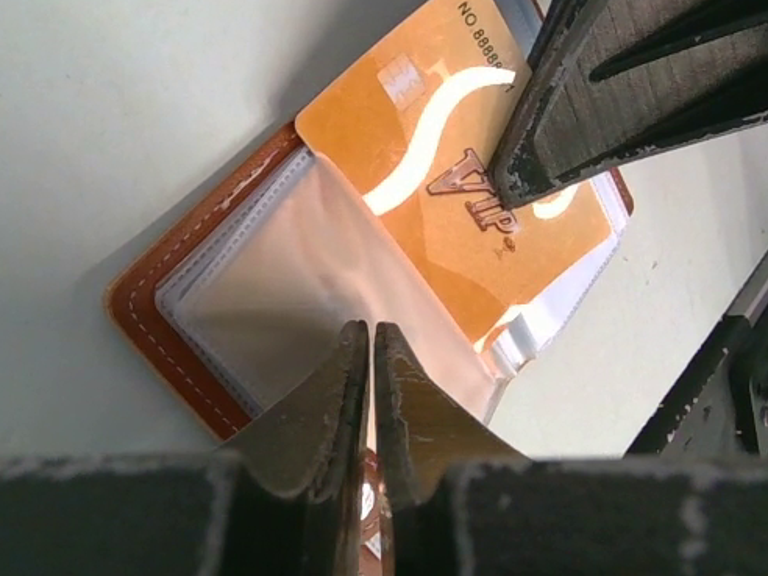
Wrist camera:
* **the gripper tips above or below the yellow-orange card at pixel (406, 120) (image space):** below
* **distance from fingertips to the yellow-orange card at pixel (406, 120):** 5 centimeters
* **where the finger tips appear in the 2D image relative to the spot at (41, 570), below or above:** above
